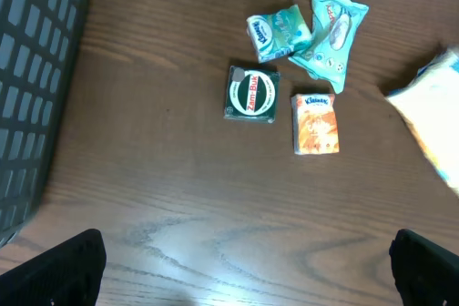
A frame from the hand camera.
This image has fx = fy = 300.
I'd like the distance from the camera to the orange pack at (314, 117). Reply in plain English.
=> The orange pack at (314, 117) lies at roughly 35.6 centimetres from the camera.
The orange pack at (314, 117) - right of the hand or not? True or false?
=> true
Is the green box at (252, 86) inside 12 centimetres of the manipulator's finger tips? True or false?
=> false
